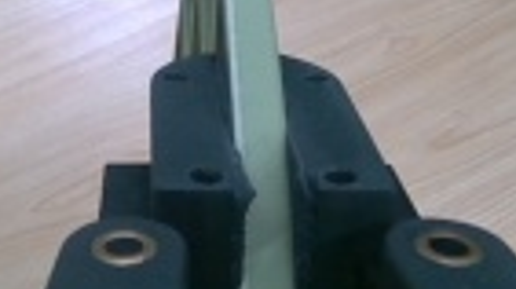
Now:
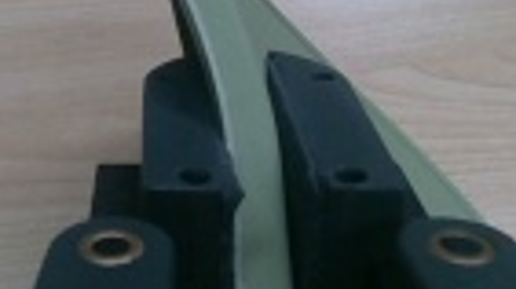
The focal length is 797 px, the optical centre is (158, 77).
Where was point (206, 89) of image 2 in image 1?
on the gripper
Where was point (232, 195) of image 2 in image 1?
on the gripper
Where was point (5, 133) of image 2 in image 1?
out of view
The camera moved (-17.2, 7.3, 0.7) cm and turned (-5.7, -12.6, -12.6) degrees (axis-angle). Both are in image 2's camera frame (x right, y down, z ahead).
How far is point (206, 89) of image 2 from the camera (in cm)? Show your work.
In image 1: it moves with the camera, so can't triangulate
Depth by eye ~ 9.9 cm
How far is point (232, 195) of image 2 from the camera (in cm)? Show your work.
In image 1: it moves with the camera, so can't triangulate
Depth by eye ~ 7.8 cm
